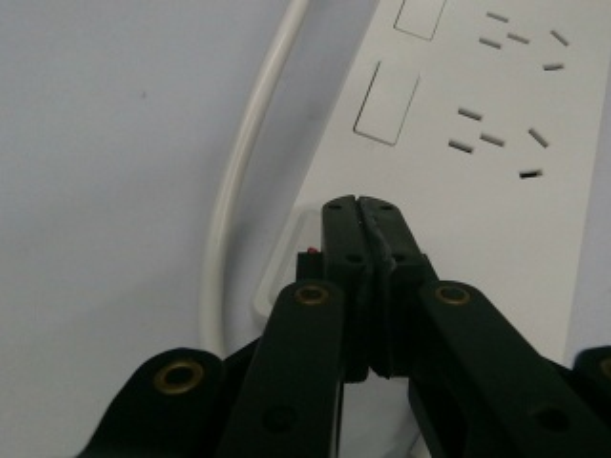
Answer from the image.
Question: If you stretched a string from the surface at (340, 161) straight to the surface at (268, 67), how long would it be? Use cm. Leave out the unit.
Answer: 3.9

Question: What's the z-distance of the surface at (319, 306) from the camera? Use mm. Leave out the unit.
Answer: 70

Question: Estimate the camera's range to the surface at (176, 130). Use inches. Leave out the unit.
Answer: 6.1

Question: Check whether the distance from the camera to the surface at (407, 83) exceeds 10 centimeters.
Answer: yes

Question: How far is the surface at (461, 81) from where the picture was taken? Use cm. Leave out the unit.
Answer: 13.4

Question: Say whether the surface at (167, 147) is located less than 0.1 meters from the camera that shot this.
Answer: no

